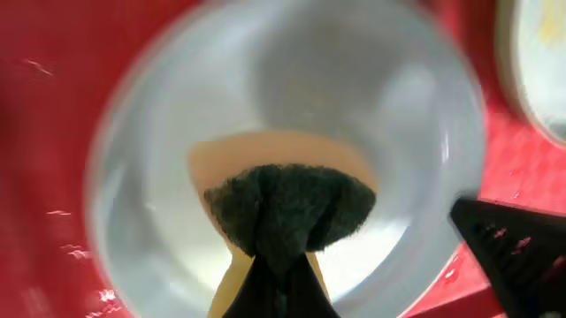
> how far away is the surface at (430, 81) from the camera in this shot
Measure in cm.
15.3 cm
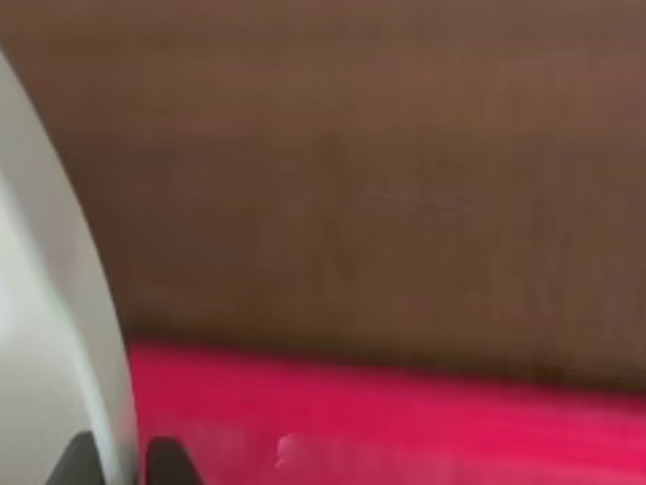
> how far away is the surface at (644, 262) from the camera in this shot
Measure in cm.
26.1 cm
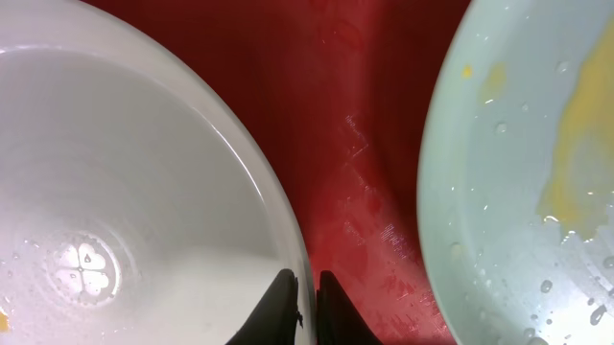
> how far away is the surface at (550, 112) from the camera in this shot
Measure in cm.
8.8 cm
